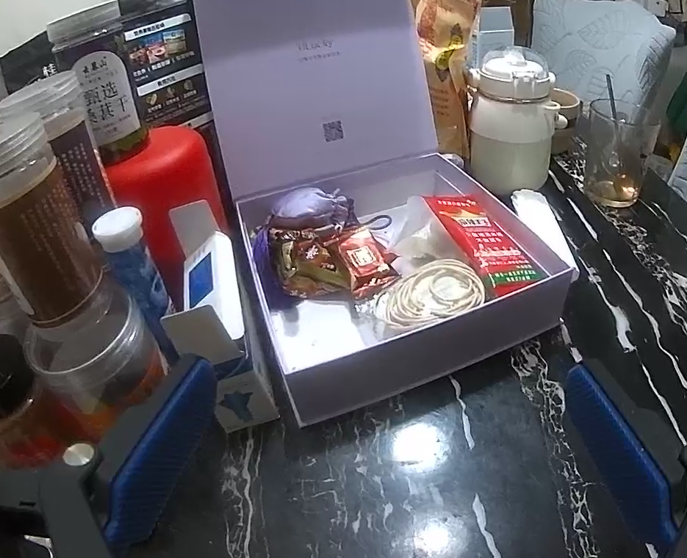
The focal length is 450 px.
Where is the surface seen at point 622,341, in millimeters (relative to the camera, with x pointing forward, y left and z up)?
(312, -222, -56)

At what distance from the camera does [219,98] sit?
0.390 metres

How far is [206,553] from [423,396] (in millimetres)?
183

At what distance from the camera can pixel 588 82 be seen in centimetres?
68.4

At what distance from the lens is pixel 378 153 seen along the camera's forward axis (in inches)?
17.50

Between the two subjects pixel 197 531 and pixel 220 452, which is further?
pixel 220 452

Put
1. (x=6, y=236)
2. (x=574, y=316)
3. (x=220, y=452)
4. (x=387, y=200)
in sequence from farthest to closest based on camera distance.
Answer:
(x=387, y=200) > (x=574, y=316) > (x=220, y=452) > (x=6, y=236)

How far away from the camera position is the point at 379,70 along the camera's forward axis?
0.419 meters

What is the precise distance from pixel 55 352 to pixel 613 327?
1.316 ft

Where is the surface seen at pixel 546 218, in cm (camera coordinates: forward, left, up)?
(41.5, -20.1, 5.8)

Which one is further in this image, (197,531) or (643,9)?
(643,9)

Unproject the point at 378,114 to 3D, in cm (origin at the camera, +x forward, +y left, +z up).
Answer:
(43.2, -3.3, 16.5)

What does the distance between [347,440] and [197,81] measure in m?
0.336

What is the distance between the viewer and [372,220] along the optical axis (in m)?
0.468

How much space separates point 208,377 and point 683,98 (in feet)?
7.574

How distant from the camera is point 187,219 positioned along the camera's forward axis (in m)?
0.318

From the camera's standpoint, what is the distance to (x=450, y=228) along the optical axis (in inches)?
14.46

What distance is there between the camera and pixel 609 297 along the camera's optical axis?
13.76 inches

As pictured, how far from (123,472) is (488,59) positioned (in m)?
0.480

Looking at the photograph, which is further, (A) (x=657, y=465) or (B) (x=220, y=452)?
(B) (x=220, y=452)

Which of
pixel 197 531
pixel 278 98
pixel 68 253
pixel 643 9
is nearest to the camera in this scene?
pixel 68 253

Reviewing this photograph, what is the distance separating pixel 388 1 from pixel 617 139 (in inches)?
11.14

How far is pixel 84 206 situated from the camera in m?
0.246
